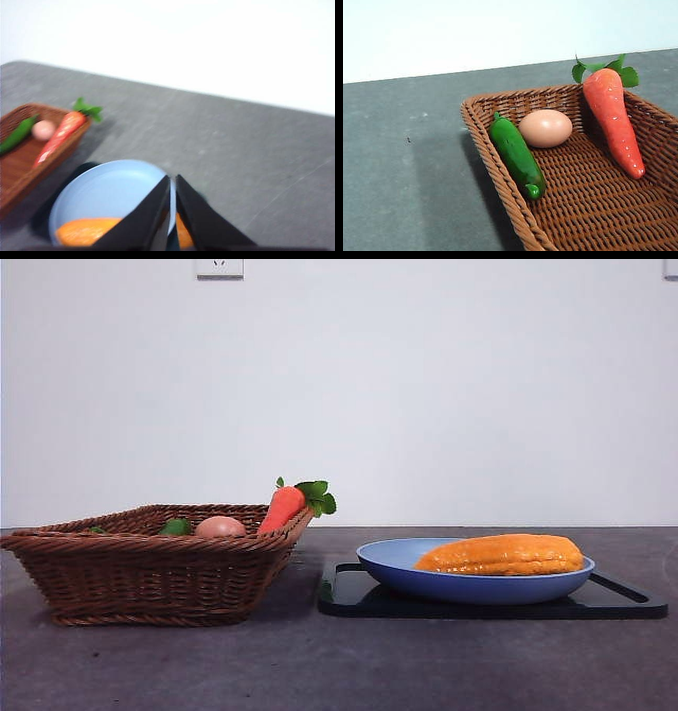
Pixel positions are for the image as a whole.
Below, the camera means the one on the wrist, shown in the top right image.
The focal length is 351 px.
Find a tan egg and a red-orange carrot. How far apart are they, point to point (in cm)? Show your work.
Tan egg: pixel (545, 127), depth: about 38.8 cm
Red-orange carrot: pixel (614, 119), depth: about 37.5 cm
Offset in the image plane: about 7.0 cm
Depth offset = 38.8 - 37.5 = 1.3 cm
Total distance = sqrt(offset in the image plane^2 + depth offset^2) = sqrt(7.0^2 + 1.3^2) = 7.1 cm
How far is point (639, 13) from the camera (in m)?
0.75
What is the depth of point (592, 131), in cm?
43.1
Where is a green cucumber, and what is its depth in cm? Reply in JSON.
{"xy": [517, 155], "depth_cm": 34.8}
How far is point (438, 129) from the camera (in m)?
0.50
